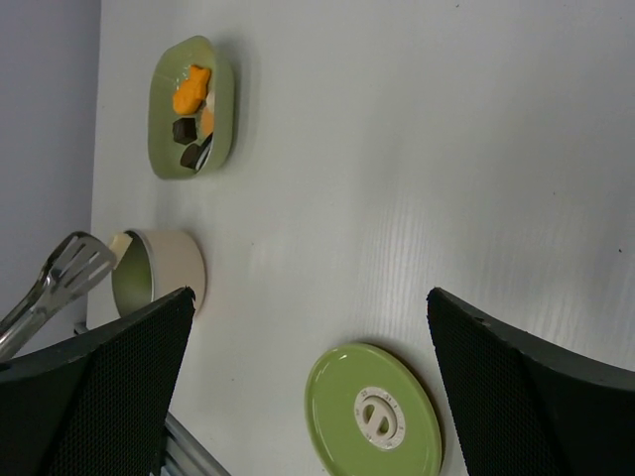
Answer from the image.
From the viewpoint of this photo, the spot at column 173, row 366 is 130 millimeters away.
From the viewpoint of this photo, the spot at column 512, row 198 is 220 millimeters away.
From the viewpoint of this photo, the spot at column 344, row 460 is 295 millimeters away.
